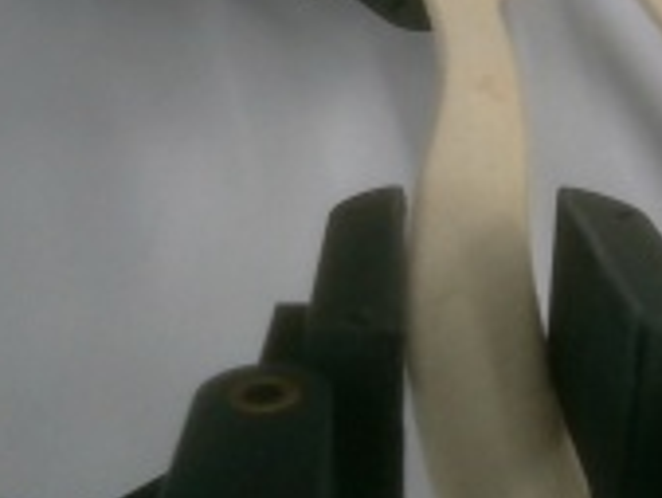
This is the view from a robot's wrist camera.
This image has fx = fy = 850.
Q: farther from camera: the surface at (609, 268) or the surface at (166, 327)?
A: surface at (166, 327)
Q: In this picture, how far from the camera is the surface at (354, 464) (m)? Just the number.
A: 0.074
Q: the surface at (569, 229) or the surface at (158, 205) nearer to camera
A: surface at (569, 229)
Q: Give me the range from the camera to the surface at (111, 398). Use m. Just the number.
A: 0.145
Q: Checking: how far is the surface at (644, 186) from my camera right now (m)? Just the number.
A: 0.134
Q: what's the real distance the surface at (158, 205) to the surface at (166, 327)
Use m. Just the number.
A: 0.020
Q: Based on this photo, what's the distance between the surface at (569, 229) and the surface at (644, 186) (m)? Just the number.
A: 0.053
